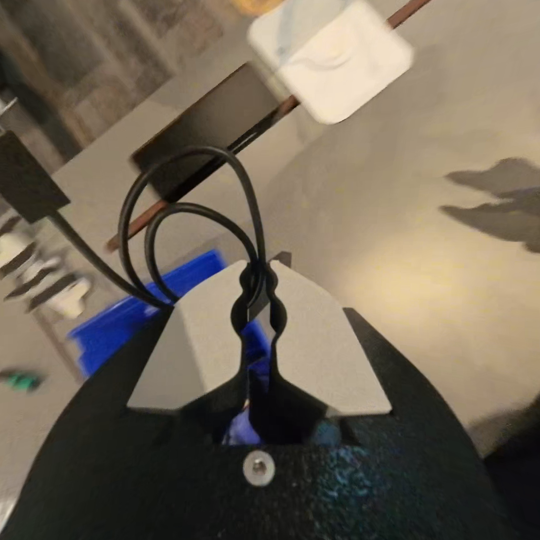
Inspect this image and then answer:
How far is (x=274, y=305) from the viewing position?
9.9cm

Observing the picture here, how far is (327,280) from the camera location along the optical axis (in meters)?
0.415

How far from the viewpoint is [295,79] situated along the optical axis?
0.449m

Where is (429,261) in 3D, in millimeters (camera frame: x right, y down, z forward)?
(235, -8, 413)

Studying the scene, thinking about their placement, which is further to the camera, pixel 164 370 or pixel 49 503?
pixel 164 370

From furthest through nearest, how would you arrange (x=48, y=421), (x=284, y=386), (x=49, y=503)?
(x=48, y=421) → (x=284, y=386) → (x=49, y=503)

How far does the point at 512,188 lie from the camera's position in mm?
421

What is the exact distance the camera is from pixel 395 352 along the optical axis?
0.261 ft

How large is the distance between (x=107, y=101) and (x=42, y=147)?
1.216ft

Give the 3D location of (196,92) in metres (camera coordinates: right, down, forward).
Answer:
(-0.124, -0.292, 0.457)

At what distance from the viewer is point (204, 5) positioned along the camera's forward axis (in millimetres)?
1263

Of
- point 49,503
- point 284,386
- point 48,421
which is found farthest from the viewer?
point 48,421

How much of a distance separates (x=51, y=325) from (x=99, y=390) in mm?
477

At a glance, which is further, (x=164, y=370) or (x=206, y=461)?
(x=164, y=370)

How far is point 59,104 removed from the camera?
1236mm

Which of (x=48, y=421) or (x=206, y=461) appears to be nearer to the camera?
(x=206, y=461)

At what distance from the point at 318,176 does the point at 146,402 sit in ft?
1.394

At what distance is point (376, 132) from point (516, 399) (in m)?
0.439

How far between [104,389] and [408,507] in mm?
69

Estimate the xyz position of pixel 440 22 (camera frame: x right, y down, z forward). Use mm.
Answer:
(263, -381, 454)

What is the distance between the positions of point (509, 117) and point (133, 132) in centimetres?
58.9

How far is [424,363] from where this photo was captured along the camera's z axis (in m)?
0.396

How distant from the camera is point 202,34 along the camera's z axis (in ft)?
4.093
